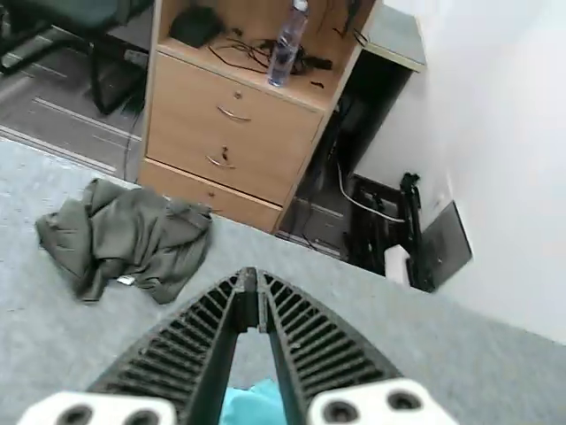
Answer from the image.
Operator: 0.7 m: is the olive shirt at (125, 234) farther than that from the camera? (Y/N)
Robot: N
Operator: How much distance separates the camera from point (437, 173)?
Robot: From where the picture was taken, point (437, 173) is about 1.27 m away.
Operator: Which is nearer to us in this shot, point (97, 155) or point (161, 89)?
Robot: Depth-wise, of point (97, 155) and point (161, 89), the nearer is point (161, 89).
